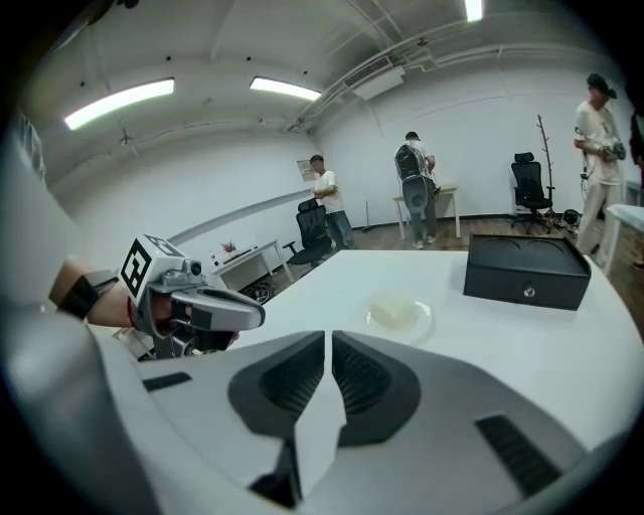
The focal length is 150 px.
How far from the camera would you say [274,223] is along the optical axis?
116.34 inches

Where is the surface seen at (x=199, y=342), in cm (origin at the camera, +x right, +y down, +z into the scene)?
(-13.9, 9.4, 12.5)

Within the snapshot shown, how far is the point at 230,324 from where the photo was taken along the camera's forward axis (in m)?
0.127

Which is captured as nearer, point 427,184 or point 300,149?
point 427,184

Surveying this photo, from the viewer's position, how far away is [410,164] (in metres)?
1.533

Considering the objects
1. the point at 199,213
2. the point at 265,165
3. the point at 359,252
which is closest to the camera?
the point at 359,252

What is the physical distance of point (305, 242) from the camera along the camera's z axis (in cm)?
223.3

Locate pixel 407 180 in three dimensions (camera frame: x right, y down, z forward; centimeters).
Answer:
(97.0, -92.8, 159.3)

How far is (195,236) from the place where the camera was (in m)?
2.035

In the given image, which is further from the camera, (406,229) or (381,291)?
(406,229)

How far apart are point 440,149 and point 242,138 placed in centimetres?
375.7

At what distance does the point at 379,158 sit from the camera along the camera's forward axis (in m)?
2.797

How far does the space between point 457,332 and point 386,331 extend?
116 millimetres

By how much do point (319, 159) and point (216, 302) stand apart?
87.61 inches

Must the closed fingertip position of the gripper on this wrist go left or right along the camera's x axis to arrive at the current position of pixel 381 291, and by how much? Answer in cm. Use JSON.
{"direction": "right", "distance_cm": 13.8}

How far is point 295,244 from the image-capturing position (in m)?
3.296

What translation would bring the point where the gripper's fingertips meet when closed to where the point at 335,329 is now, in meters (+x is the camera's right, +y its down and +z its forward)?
(0.025, 0.090, 0.178)

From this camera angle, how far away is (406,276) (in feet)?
1.183

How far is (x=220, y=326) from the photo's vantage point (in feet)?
0.399

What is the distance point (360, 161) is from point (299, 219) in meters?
2.196

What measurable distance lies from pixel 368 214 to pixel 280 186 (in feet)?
7.126

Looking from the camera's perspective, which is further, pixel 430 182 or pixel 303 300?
pixel 430 182

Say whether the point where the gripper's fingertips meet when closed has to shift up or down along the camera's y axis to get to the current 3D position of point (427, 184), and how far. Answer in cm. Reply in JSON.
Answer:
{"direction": "up", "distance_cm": 94.4}

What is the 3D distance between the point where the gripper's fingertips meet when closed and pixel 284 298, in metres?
0.388

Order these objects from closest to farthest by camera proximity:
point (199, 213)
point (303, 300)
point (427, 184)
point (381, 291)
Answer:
1. point (381, 291)
2. point (303, 300)
3. point (427, 184)
4. point (199, 213)

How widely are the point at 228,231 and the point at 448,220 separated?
13.625 ft

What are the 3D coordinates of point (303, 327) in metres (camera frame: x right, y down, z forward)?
(-0.051, 0.155, 0.316)
